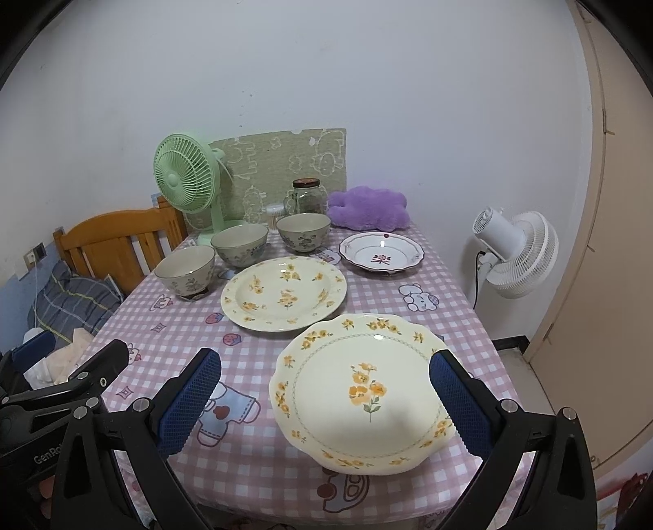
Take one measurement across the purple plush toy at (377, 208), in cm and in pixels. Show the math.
Actual size: about 21.4 cm
Opposite edges: (329, 206), (406, 210)
Apparent size = sqrt((406 - 329)^2 + (210 - 206)^2) = 77 px
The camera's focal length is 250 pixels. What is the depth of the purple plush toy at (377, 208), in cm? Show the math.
Depth = focal length * actual size / apparent size = 250 * 21.4 / 77 = 69.5 cm
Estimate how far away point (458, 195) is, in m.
0.697
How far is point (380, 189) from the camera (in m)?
0.661
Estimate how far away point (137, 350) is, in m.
0.319
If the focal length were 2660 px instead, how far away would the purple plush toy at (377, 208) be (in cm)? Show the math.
Depth = focal length * actual size / apparent size = 2660 * 21.4 / 77 = 739.3 cm
